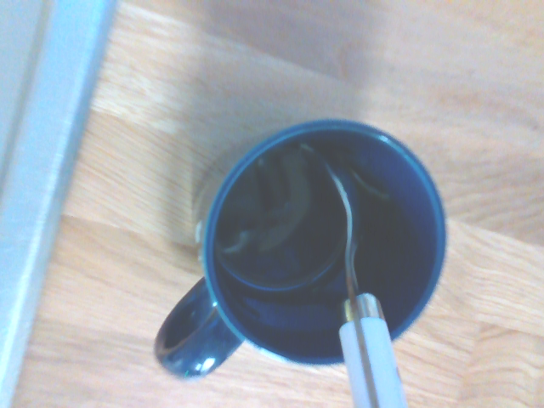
what is distance between point x=59, y=21 and point x=107, y=354
Answer in centimeters. Leave out the unit. 15.5
what is distance between point x=107, y=362 and point x=341, y=66
Answer in centimeters. Leave out the unit. 18.5
what is distance between point x=228, y=256 and point x=513, y=218
Answer in centimeters. Leave out the unit. 16.8
What's the distance from my viewpoint to point x=513, y=218 in centimeters? Leave out the unit. 28.8
Work out how far point x=107, y=354 is from the camera's viewpoint. Answer in centimeters. Leave out the unit. 25.1
Looking at this photo, is point x=228, y=256 or point x=297, y=52 farther from where the picture was taken? point x=297, y=52
